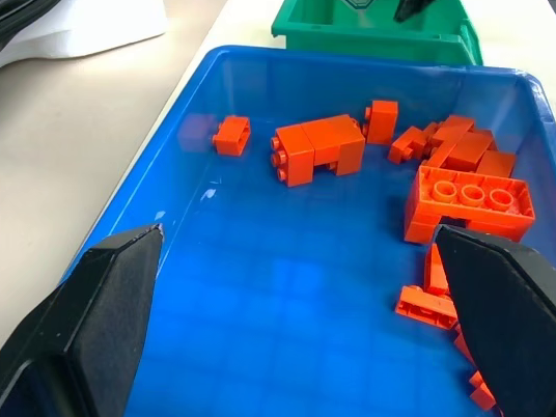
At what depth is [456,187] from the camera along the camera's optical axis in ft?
0.785

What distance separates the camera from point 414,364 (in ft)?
0.670

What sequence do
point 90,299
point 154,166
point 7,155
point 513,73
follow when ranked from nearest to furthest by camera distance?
point 90,299 < point 154,166 < point 513,73 < point 7,155

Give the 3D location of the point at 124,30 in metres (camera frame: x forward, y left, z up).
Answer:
(0.430, 0.161, 0.187)

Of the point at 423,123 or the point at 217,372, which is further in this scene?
the point at 423,123

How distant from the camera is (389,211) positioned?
27.1cm

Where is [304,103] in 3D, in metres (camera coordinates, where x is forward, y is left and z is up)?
(0.322, -0.020, 0.081)

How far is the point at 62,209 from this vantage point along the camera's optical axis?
284mm

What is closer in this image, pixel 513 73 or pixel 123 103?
pixel 513 73

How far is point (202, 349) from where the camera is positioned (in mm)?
210

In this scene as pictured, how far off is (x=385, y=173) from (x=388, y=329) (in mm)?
119

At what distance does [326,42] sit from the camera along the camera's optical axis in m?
0.302

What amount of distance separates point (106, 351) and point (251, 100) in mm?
282

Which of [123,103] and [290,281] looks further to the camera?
[123,103]

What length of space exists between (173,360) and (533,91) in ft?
0.907

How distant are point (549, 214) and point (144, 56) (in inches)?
15.25

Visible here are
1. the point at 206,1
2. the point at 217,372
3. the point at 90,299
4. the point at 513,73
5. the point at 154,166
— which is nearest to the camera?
the point at 90,299

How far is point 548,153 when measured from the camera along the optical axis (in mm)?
235

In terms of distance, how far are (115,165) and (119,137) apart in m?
0.036

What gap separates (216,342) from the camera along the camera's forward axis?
212 mm

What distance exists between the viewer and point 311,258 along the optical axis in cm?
24.6

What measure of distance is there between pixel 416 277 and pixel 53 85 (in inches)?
14.65

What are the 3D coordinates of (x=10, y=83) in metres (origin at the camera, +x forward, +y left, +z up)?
(0.396, 0.262, 0.123)
